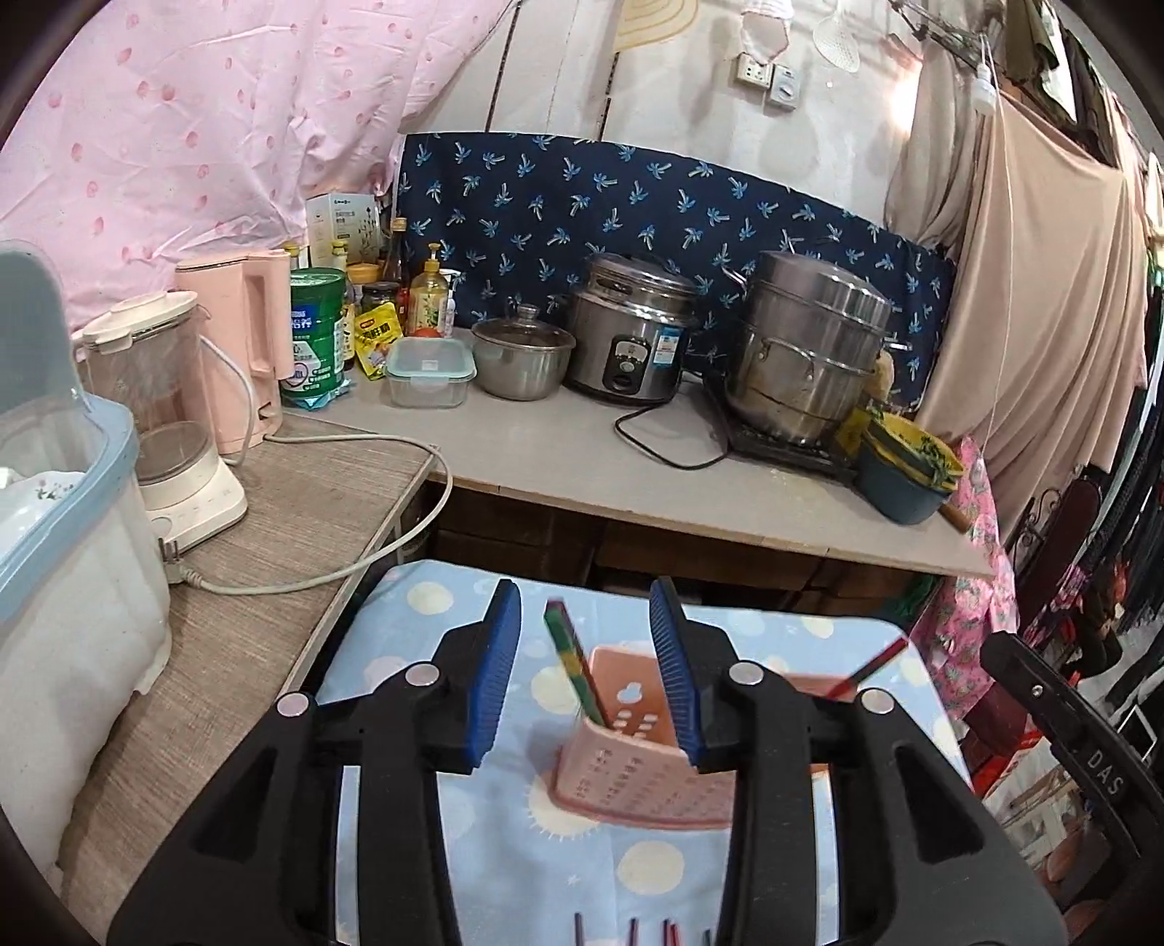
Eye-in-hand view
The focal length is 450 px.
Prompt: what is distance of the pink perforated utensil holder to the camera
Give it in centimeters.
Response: 20.5

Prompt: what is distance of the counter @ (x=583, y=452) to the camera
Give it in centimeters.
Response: 66.6

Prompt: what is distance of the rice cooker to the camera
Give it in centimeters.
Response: 75.5

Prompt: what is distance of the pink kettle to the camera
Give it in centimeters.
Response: 39.6

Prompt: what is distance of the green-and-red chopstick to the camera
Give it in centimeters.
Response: 17.9

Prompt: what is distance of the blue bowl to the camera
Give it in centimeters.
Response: 64.3

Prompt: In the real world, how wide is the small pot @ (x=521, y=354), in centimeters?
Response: 17.0

